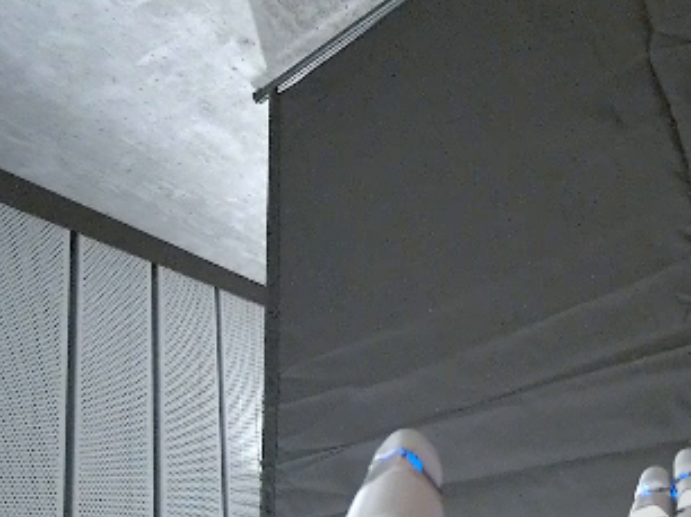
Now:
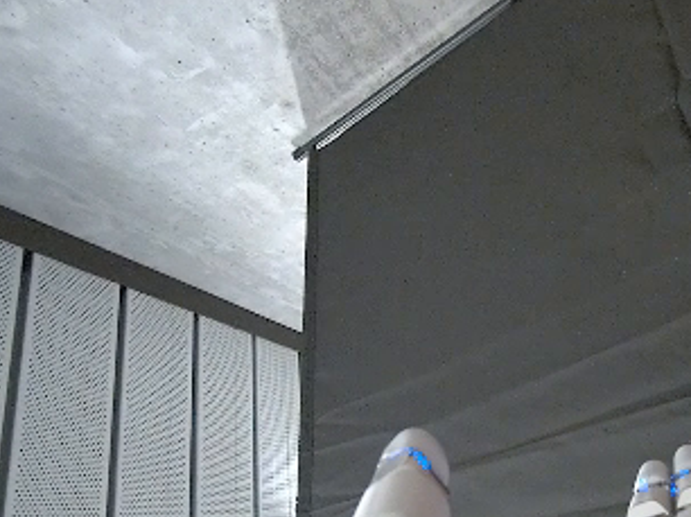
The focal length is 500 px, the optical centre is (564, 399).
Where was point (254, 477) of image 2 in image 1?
[220, 432]
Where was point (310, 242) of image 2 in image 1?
[273, 191]
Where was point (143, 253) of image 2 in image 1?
[93, 197]
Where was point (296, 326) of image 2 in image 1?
[260, 279]
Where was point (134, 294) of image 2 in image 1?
[85, 241]
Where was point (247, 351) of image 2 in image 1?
[209, 303]
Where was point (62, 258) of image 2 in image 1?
[3, 199]
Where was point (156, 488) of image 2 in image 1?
[117, 443]
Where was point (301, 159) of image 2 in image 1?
[262, 102]
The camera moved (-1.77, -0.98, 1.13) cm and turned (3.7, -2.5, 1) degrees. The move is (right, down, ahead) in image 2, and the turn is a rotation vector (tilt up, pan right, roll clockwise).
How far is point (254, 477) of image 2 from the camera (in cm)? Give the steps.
In image 1: (220, 432)
Lens distortion: small
Without the rotation = (220, 432) rotated by (-3.7, 2.5, -1) degrees = (250, 469)
Disparity in y = 469 − 477 = -8 px, too small to triangulate
Estimated depth ≈ 162.1 cm
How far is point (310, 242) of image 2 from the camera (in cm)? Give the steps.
In image 1: (273, 191)
Lens distortion: small, but non-square pixels can throw off triangulation
Estimated depth ≈ 103.6 cm
